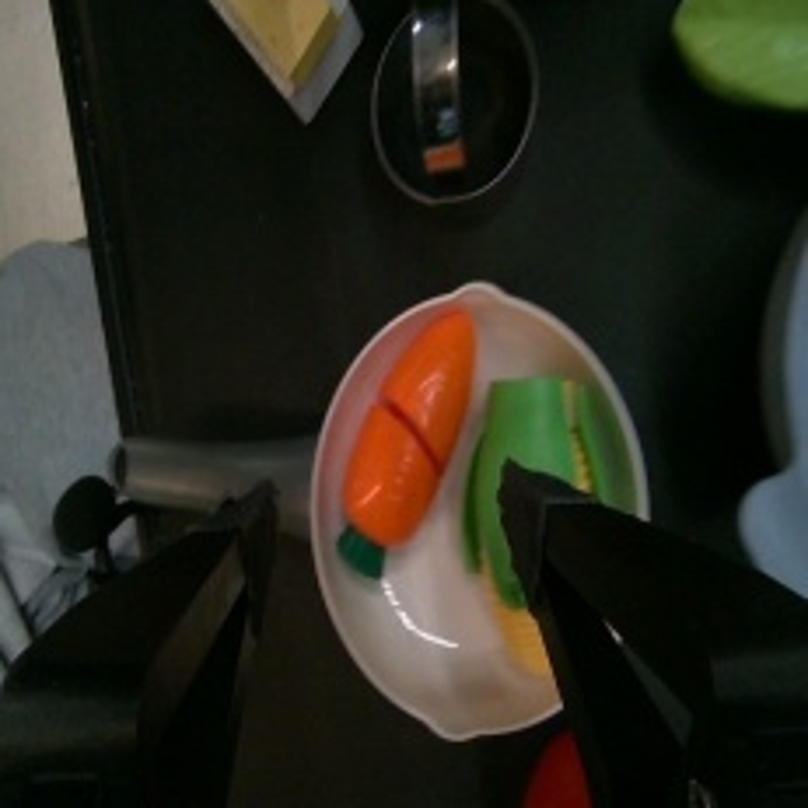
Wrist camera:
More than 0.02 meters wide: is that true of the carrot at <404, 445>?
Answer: yes
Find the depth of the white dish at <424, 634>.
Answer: 0.227 meters, roughly.
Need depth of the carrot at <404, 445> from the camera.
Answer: Around 0.211 meters.
